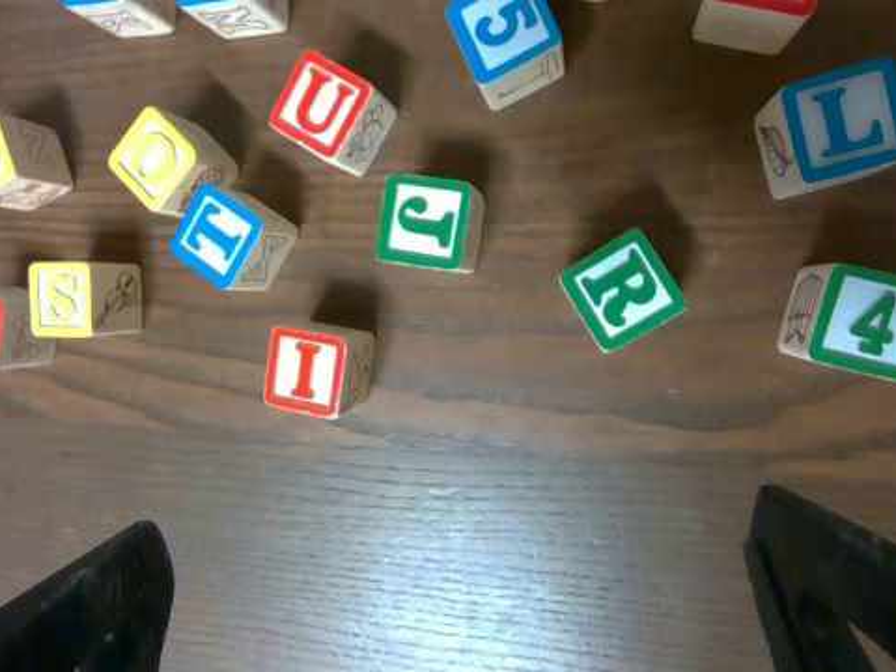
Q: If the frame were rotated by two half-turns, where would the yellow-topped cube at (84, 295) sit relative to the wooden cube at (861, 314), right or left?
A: left
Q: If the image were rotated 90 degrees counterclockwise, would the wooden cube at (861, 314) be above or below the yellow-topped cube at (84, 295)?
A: above
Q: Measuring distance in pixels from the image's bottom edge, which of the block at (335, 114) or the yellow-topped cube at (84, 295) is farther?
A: the block
